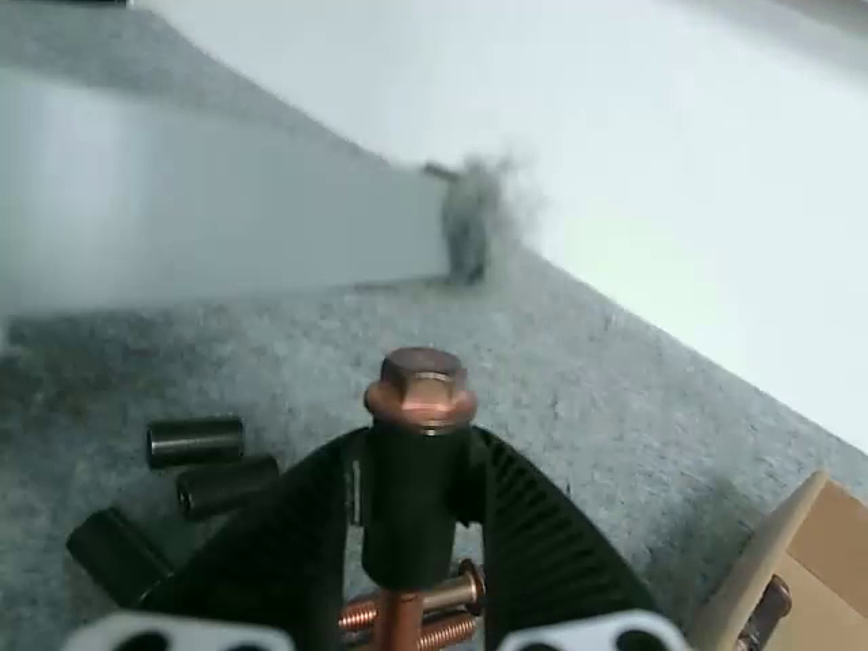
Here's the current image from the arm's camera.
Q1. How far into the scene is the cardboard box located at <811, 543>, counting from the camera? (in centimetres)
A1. 30.2 centimetres.

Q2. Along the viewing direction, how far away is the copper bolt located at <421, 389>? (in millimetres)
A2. 106 millimetres.

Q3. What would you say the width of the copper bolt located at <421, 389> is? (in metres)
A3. 0.018 metres.

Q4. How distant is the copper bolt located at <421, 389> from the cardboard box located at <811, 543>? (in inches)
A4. 11.2 inches.

